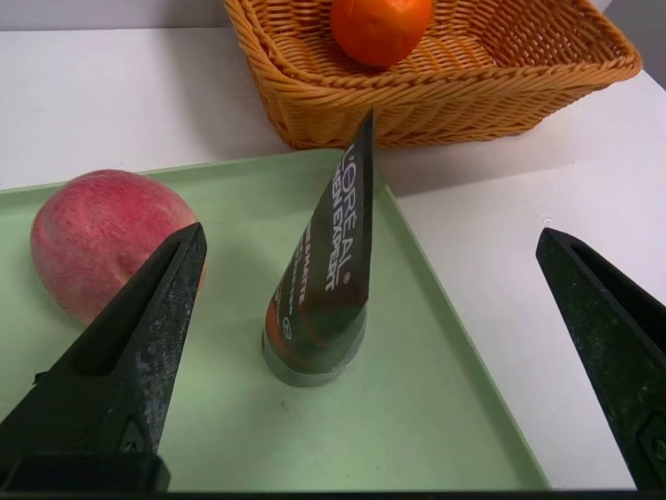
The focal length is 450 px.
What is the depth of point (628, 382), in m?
0.09
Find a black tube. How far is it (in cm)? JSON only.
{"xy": [322, 292], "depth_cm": 14.4}
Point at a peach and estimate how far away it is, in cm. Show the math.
Location: (94, 237)
Opposite edges: (44, 285), (153, 179)
Span in the image = √((153 - 44)² + (285 - 179)²) = 152 px
Actual span ≈ 6.2 cm
Distance from the camera = focal length · actual span / span in the image = 450 · 6.2 / 152 = 18.4 cm
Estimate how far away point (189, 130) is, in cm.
31.5
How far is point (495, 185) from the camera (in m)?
0.35
